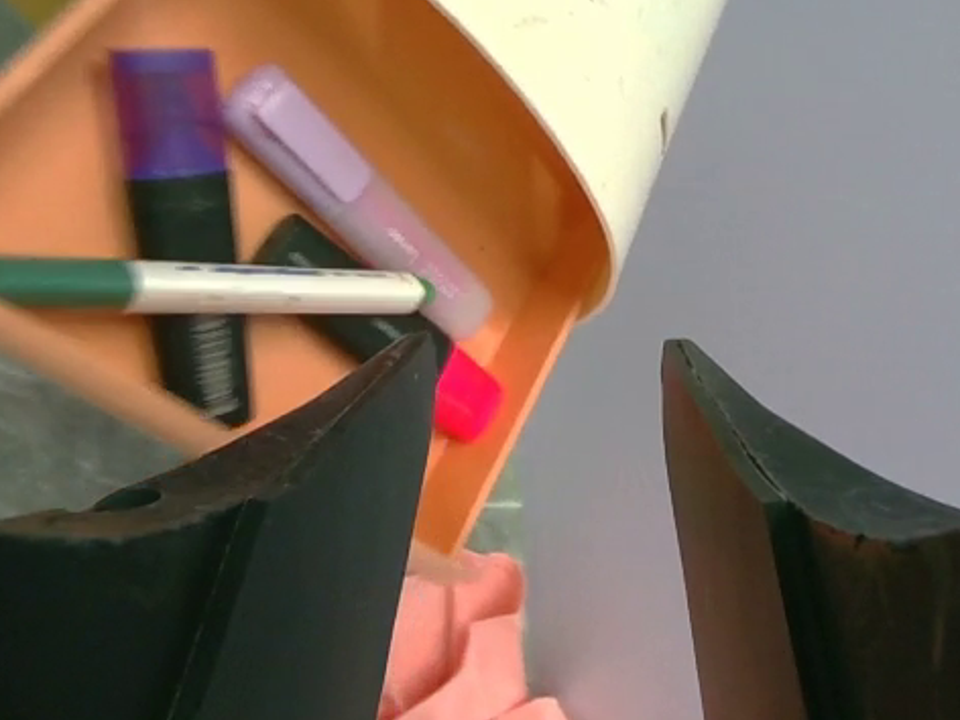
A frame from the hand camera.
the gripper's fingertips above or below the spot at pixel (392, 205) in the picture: below
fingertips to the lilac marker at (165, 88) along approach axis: 79mm
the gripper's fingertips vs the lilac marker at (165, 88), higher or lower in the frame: lower
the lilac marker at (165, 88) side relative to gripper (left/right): left
